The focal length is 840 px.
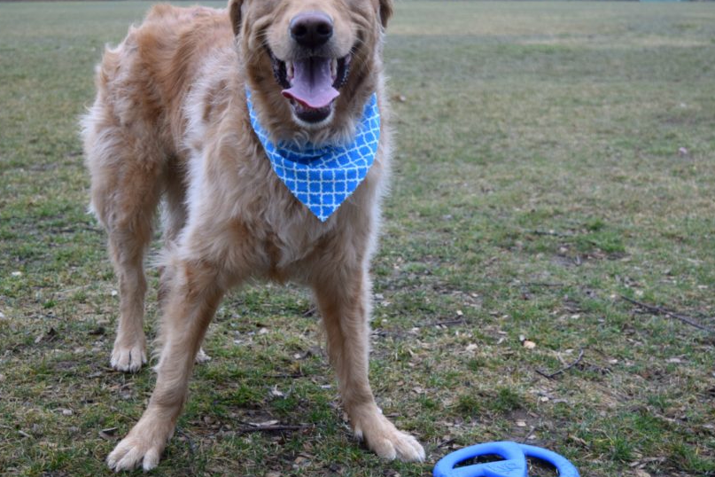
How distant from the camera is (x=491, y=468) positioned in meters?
3.29

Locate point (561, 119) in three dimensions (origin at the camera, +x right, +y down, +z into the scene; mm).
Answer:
(2595, -1521, 10833)

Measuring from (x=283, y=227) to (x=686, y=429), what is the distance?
1.97 metres

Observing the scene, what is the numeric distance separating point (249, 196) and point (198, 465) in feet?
3.62

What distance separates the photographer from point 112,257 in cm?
450

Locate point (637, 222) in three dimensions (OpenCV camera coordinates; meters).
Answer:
(2.19, -0.13, 6.69)

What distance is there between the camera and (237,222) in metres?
3.38

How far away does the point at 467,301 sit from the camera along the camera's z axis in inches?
203

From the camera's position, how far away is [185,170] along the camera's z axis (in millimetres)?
4305

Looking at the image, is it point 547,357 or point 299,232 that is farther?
point 547,357

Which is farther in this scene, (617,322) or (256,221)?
(617,322)

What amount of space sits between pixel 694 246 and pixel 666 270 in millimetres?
593

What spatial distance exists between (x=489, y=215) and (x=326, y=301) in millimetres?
3427

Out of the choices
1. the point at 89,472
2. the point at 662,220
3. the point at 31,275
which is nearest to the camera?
the point at 89,472

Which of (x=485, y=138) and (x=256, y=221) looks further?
(x=485, y=138)

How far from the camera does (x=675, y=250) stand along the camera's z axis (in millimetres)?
6049

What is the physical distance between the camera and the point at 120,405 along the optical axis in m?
3.86

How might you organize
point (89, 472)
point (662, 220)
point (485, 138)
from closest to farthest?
1. point (89, 472)
2. point (662, 220)
3. point (485, 138)

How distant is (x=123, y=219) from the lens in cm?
433

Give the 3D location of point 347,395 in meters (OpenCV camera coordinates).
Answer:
(-0.04, 0.69, 3.71)

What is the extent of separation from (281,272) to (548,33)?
21704 millimetres

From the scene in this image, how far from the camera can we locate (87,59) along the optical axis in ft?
50.5

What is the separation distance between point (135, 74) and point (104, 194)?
0.65 metres
